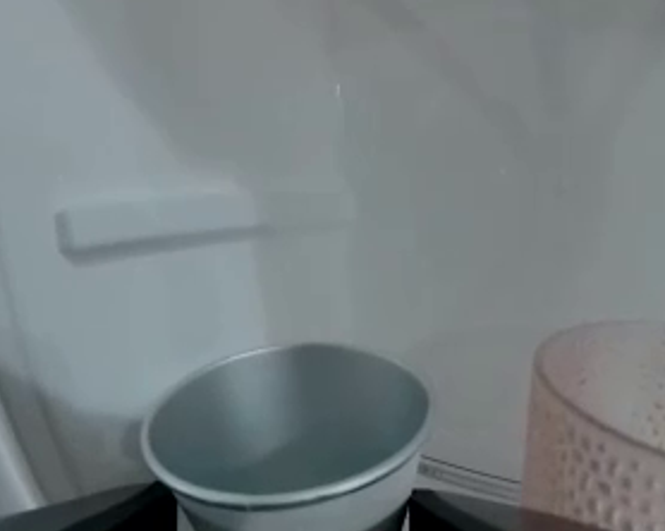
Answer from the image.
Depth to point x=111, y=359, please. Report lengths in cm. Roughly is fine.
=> Estimated at 9 cm.
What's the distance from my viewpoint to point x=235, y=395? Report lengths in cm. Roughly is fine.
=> Looks like 10 cm.
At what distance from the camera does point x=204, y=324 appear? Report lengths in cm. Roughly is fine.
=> 12 cm or so.
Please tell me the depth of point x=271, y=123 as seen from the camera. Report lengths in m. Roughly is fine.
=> About 0.15 m from the camera.
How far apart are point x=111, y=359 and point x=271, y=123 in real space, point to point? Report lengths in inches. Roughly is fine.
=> Estimated: 5 in.
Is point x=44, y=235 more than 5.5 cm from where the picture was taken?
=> Yes.
